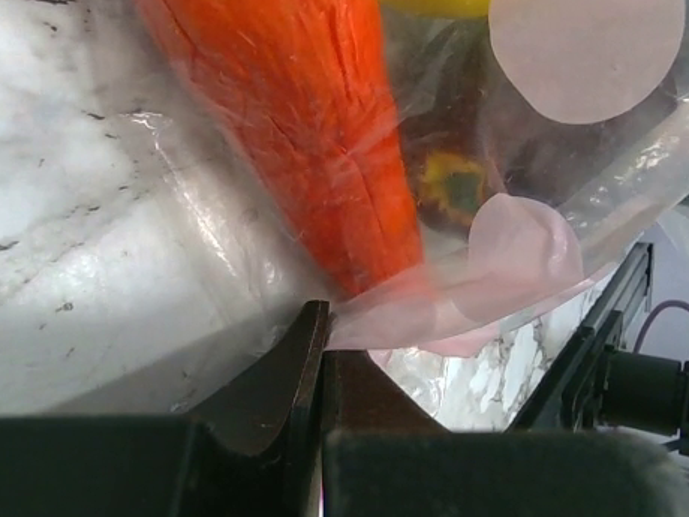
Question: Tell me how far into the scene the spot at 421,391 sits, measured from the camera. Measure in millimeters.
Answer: About 215 millimeters.

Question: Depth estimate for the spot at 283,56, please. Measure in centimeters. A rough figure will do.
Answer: About 9 centimeters.

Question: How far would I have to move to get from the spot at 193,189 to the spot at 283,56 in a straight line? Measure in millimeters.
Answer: About 35 millimeters.

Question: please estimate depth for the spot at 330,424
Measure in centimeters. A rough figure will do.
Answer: About 8 centimeters.

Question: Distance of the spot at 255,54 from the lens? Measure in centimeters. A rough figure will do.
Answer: About 9 centimeters.

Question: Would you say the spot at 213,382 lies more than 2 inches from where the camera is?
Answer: Yes.

